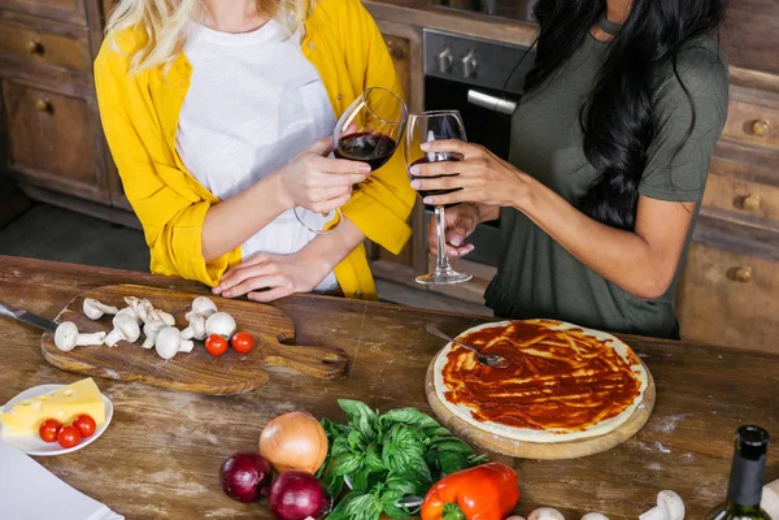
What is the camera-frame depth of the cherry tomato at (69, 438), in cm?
152.9
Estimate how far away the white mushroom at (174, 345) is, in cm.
171.2
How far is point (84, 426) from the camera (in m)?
1.549
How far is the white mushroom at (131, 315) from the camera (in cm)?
178.3
